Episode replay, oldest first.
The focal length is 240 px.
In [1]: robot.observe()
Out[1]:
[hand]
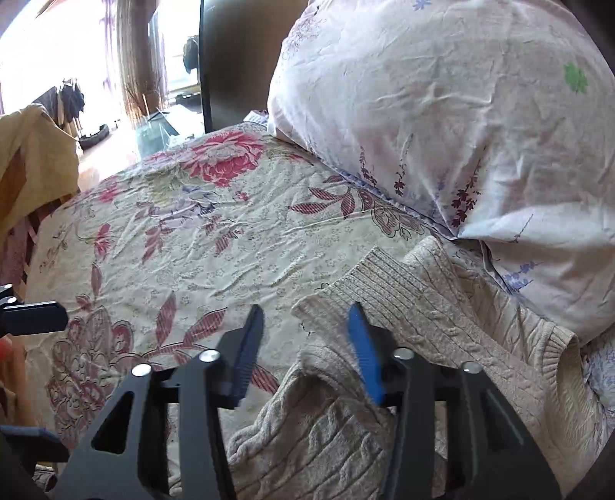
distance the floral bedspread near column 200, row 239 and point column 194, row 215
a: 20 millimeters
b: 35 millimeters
b

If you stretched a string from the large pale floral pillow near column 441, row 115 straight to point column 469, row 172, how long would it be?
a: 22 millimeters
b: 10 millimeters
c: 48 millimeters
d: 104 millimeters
c

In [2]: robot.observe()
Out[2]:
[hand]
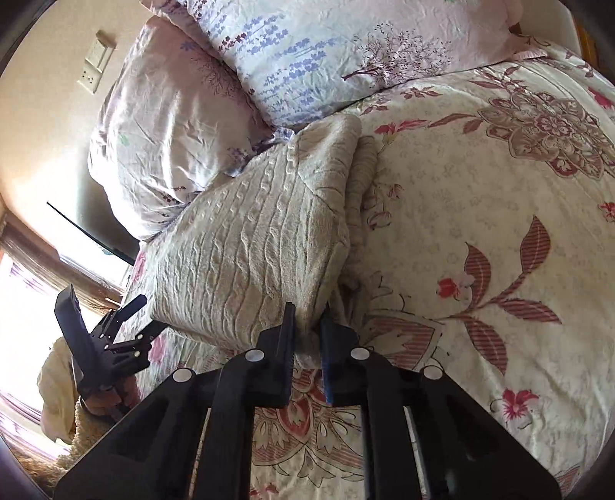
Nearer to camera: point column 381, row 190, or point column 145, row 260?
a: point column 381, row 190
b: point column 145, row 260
a

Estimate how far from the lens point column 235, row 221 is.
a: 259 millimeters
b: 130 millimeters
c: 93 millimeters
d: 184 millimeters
d

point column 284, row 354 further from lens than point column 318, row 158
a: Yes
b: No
b

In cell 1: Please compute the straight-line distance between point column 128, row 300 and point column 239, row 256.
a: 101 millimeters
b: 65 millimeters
a

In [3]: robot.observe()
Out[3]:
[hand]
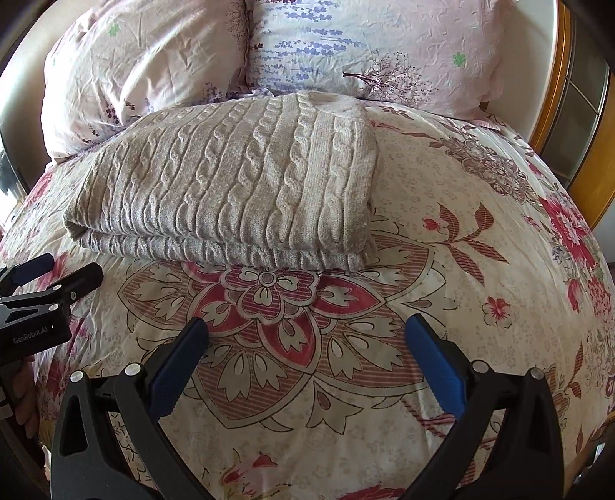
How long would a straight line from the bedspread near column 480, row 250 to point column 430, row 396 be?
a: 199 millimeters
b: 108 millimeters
b

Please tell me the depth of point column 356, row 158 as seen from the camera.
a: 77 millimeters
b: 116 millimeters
b

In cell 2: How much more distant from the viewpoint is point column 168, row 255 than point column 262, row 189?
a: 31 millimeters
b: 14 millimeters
a

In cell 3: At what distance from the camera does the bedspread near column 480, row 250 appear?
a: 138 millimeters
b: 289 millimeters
a

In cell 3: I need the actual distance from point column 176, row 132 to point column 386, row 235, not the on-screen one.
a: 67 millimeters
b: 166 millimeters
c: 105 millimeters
b

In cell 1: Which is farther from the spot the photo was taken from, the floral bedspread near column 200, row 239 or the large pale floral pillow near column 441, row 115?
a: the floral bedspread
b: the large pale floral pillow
a

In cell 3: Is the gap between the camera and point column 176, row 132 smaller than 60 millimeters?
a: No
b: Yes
a

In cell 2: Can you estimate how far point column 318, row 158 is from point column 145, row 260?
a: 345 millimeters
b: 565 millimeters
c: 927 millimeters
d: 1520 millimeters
b

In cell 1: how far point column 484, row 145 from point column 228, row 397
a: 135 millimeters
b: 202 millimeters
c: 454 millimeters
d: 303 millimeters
b

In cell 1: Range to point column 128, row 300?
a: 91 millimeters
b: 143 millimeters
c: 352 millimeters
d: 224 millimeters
b

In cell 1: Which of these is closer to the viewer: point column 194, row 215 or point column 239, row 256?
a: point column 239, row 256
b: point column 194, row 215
a

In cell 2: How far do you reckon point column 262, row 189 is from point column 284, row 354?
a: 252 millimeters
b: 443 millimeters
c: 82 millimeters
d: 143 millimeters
d

